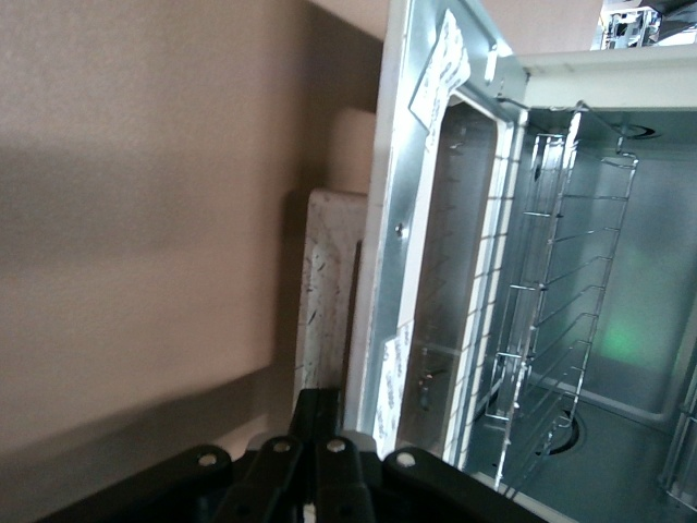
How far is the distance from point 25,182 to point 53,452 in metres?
0.07

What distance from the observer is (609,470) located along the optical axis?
13.67 inches

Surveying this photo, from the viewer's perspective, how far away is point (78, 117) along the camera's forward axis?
0.10 meters

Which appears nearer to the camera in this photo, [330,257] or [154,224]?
[154,224]

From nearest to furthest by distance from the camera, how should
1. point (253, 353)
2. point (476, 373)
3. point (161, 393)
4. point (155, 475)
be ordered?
point (155, 475) → point (161, 393) → point (253, 353) → point (476, 373)

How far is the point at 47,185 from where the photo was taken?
0.335 ft

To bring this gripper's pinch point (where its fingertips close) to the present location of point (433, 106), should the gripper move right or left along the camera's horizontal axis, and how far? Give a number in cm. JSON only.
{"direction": "right", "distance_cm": 3.6}

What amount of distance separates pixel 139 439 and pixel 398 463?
0.293 feet

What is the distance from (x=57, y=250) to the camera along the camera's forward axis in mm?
107

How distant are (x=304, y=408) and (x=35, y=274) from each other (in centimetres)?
8.2

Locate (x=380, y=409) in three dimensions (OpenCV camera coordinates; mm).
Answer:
(9, 50, 143)

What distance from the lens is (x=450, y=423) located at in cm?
25.7

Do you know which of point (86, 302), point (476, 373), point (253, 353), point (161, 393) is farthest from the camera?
point (476, 373)

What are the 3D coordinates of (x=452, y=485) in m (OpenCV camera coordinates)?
(0.022, 0.049, 0.092)

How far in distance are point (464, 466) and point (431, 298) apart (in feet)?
0.45

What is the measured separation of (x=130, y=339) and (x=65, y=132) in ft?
0.20

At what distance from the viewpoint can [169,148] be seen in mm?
125

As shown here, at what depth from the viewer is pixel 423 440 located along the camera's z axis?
0.855 ft

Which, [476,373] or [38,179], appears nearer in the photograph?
[38,179]

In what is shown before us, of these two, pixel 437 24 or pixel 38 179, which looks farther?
pixel 437 24

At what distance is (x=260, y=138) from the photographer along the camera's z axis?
0.15 meters

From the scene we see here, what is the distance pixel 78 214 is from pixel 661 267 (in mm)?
476

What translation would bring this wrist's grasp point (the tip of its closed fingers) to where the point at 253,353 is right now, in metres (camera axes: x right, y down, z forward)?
(-0.031, -0.016, 0.017)

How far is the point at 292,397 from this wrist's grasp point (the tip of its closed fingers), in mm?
49

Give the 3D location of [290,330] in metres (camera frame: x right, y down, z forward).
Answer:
(-0.028, 0.031, 0.187)

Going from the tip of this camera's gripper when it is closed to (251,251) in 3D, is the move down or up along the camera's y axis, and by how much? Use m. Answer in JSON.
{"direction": "up", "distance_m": 0.058}

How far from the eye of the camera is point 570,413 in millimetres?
434
